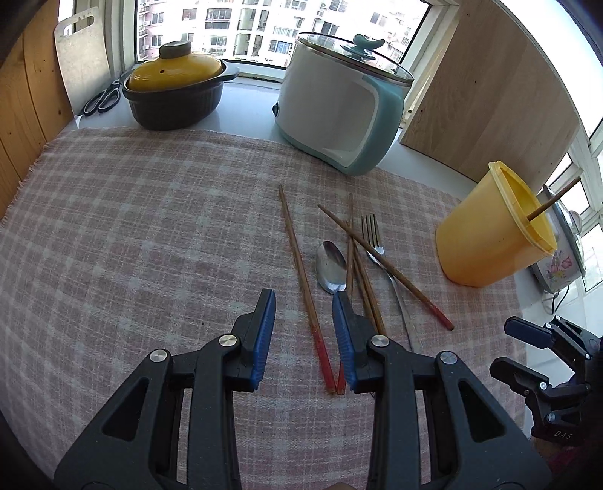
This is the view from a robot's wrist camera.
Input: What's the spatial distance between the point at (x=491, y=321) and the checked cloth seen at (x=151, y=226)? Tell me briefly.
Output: Around 18.2in, point to point.
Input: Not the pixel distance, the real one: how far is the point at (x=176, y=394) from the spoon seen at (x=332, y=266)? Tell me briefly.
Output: Around 7.1in.
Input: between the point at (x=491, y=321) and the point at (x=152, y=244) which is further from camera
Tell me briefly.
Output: The point at (x=491, y=321).
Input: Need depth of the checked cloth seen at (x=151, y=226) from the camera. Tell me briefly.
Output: Approximately 7.8in.
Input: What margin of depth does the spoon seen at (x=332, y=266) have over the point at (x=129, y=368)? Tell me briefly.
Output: Estimated 3.6in.
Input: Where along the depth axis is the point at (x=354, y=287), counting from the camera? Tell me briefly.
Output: About 8.8in from the camera.
